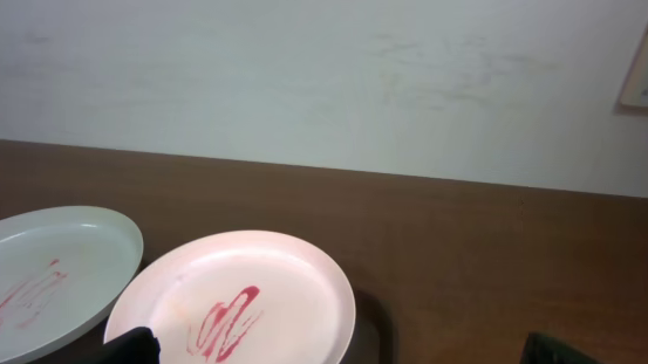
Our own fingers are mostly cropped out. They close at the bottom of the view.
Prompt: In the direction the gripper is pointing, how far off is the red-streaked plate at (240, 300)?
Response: About 0.196 m.

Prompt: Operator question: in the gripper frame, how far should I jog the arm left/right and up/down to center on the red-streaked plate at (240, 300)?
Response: The gripper should go 0.086 m left and 0.139 m down.

